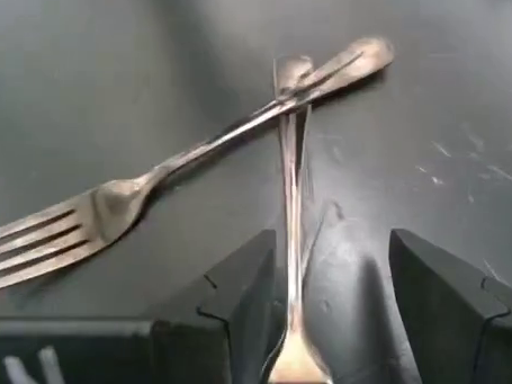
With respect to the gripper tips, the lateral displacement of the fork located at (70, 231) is 0.095 m left.
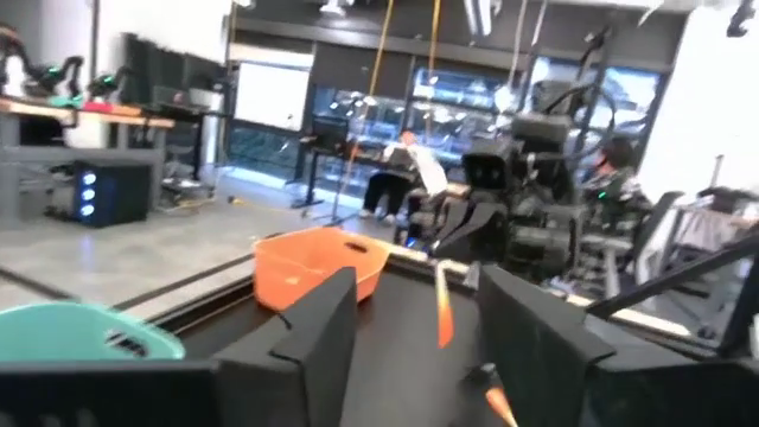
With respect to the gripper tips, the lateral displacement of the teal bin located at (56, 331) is 0.267 m left.
